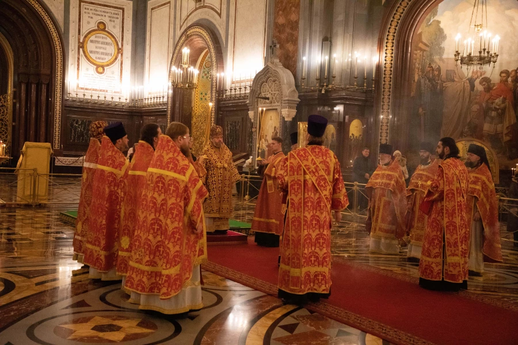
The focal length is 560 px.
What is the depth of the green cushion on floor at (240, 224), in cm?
984.4
